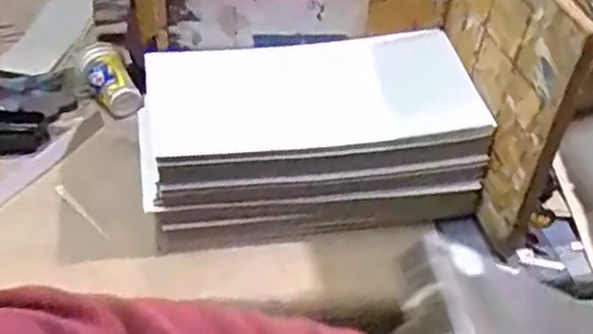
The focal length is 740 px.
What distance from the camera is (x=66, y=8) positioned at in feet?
3.634

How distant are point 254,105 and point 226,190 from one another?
0.162 meters

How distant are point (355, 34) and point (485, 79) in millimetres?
167

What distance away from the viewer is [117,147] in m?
0.880

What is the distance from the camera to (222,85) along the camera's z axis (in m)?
0.894

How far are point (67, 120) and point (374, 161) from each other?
402 millimetres

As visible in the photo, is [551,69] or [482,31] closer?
[551,69]

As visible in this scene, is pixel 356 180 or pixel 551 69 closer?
pixel 551 69

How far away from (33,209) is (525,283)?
54.4 centimetres

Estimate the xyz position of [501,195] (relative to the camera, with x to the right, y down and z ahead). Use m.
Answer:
(0.223, 0.030, 0.806)

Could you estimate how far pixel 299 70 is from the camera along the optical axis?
895 mm

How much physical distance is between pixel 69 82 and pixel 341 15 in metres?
0.376

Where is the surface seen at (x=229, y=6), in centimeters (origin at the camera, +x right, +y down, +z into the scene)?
(-7.6, -18.3, 84.0)

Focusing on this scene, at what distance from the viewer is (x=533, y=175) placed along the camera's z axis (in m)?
0.741

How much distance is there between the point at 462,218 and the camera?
85.8 cm

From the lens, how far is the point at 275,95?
35.57 inches

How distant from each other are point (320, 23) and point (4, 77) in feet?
1.471

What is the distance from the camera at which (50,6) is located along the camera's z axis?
111.3 centimetres

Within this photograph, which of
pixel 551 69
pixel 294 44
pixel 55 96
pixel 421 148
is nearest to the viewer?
pixel 551 69

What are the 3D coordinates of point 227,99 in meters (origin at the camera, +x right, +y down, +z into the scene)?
(-0.084, -0.083, 0.899)

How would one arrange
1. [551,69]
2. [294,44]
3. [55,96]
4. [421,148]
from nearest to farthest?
1. [551,69]
2. [421,148]
3. [294,44]
4. [55,96]

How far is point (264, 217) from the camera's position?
81.2cm

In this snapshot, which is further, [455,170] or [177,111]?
[177,111]
